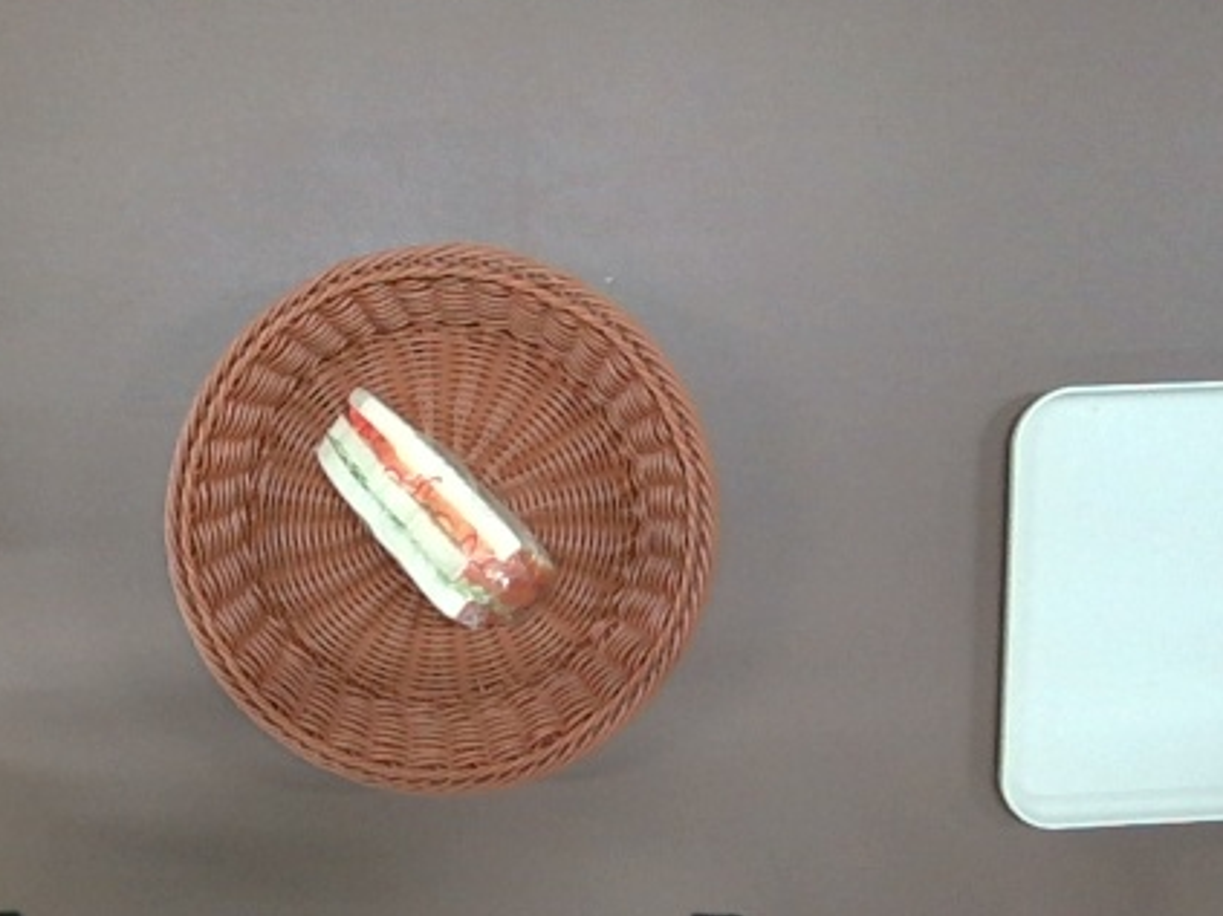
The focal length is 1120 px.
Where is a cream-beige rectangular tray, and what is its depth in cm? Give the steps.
Pixel: (1183, 642)
Edges: (1183, 385), (1183, 819)
Apparent size = 819 - 385 = 434 px
True size ≈ 25.5 cm
Distance = focal length · true size / apparent size = 1120 · 25.5 / 434 = 65.8 cm
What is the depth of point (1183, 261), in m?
0.619
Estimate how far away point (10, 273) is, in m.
0.605
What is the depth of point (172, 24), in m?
0.587
